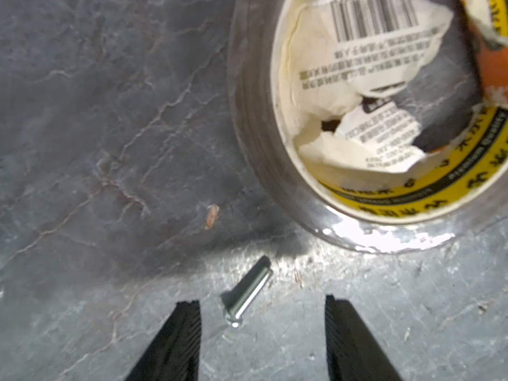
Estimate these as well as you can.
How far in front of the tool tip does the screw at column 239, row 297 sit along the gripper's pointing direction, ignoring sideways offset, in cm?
1.5
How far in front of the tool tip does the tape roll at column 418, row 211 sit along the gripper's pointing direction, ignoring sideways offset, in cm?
1.4
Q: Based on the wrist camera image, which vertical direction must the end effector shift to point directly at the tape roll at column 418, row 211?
up
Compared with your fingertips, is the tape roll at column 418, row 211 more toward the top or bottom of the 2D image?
top
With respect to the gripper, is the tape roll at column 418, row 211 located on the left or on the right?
right
